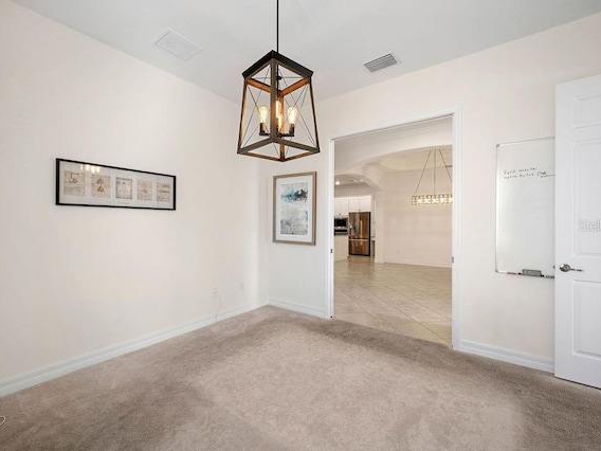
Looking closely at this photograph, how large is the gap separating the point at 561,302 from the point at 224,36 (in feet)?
12.5

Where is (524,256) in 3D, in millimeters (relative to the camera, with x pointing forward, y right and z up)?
(2528, 2128, -296)

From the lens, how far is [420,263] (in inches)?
344

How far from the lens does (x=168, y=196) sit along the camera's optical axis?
3.16m

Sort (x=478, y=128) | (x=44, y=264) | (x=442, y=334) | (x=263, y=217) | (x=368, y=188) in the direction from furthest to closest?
(x=368, y=188)
(x=263, y=217)
(x=442, y=334)
(x=478, y=128)
(x=44, y=264)

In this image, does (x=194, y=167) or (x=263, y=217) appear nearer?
(x=194, y=167)

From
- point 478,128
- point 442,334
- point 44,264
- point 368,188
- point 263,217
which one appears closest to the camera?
point 44,264

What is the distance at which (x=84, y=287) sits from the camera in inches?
98.5

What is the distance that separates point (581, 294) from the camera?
85.3 inches

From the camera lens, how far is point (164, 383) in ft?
7.26

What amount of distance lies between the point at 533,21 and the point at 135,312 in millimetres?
4688

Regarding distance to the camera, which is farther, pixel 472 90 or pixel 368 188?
pixel 368 188

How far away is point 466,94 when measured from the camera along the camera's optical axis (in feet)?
9.22

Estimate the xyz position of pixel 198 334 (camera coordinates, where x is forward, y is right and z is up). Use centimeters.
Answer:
(323, -123, -131)

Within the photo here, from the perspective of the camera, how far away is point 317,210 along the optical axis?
3857mm

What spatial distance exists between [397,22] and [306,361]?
3195mm

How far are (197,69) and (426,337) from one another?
412 cm

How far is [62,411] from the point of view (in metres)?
1.89

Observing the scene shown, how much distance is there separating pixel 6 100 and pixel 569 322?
4.90m

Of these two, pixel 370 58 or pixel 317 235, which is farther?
pixel 317 235

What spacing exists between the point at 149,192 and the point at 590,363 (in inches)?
172

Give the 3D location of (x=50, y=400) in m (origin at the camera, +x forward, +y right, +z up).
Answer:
(2.01, -1.87, -1.31)

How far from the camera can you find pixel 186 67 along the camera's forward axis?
3.05 meters
